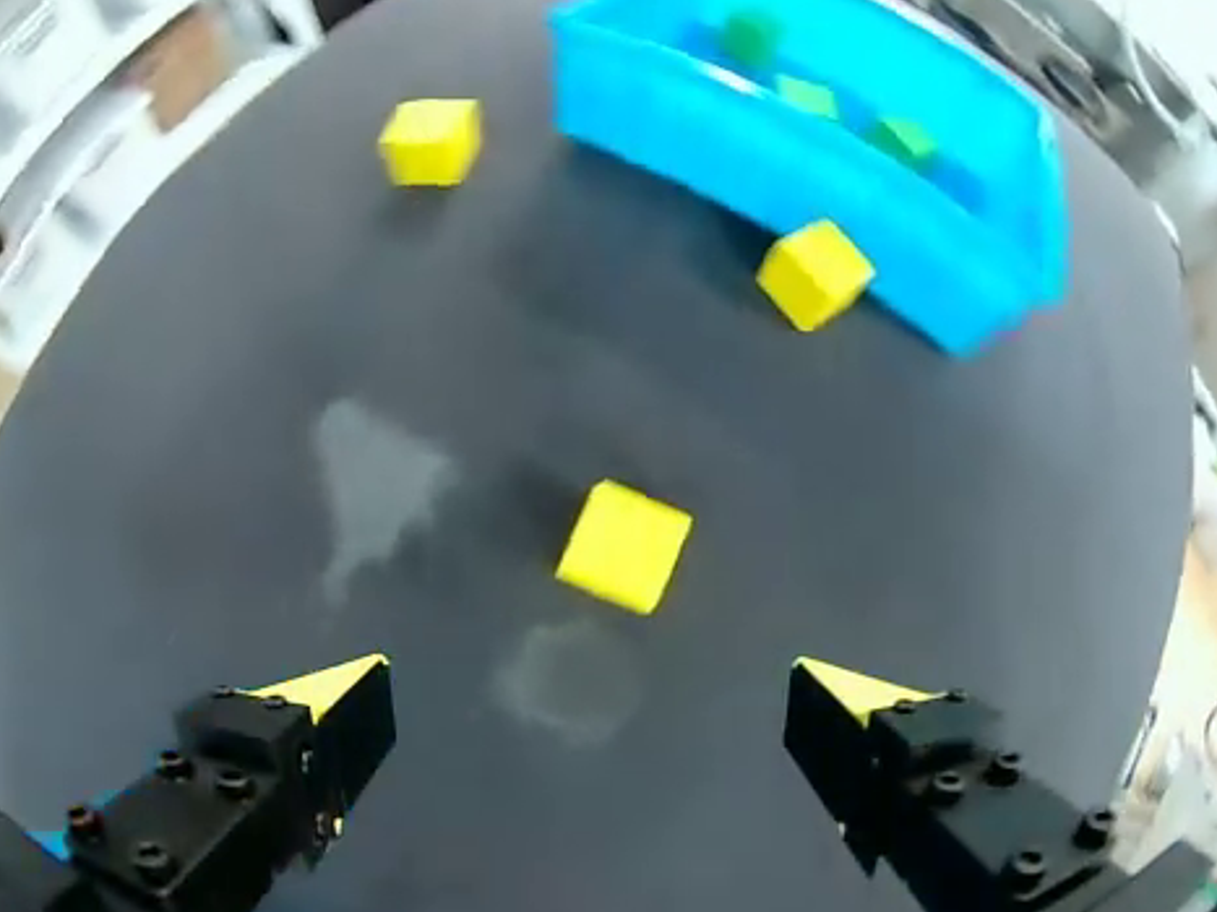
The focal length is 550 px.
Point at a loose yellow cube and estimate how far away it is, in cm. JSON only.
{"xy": [624, 545], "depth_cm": 15.9}
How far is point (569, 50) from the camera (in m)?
0.177
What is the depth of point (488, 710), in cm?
17.4
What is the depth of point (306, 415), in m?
0.196
